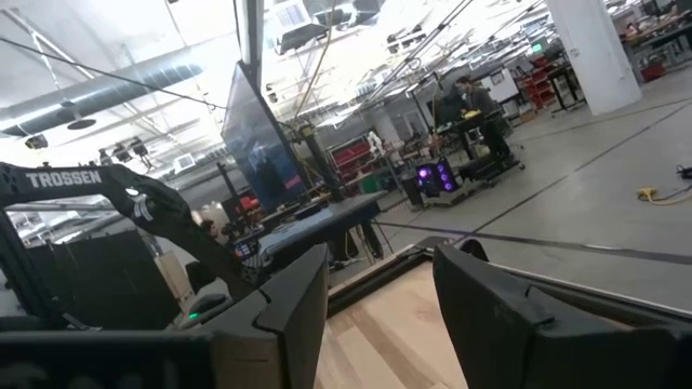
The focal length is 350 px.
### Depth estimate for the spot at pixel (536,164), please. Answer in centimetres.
Around 448 cm

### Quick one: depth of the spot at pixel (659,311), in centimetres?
Around 36 cm

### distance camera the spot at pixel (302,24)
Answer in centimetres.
Around 379 cm

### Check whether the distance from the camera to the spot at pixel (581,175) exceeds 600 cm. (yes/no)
No

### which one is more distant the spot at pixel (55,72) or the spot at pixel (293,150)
The spot at pixel (55,72)

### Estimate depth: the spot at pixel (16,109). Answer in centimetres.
Around 308 cm

